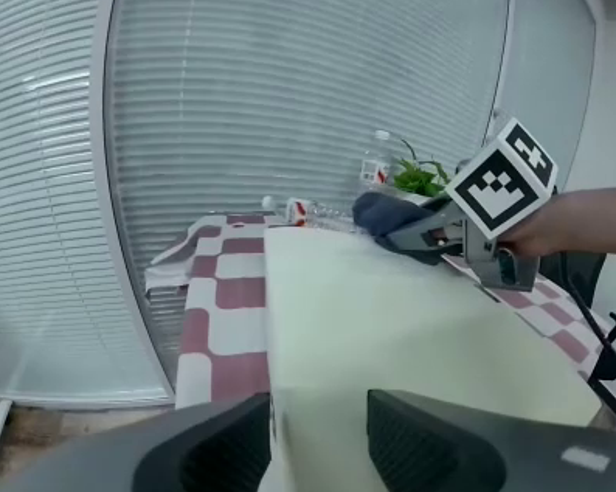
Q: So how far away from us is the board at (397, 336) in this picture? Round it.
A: About 5 in.
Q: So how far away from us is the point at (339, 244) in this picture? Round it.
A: About 9 in.
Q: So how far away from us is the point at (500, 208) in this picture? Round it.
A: About 6 in.
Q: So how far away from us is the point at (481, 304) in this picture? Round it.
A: About 6 in.
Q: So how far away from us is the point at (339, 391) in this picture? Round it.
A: About 4 in.
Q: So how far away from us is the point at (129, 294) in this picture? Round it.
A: About 21 in.
